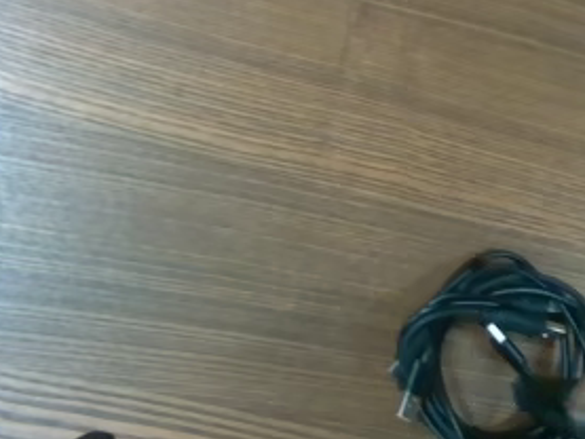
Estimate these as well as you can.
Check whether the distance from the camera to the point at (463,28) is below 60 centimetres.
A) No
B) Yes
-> B
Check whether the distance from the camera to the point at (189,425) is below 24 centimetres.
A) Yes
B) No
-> B
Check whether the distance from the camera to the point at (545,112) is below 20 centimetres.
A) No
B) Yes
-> A
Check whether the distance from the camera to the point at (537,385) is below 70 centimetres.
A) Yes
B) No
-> A
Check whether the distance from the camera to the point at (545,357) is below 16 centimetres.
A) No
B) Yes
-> A
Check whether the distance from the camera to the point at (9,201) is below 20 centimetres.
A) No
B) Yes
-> A
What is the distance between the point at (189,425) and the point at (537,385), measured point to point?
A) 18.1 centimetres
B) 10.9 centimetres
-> A
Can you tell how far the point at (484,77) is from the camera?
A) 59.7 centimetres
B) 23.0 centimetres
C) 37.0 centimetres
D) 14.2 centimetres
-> C
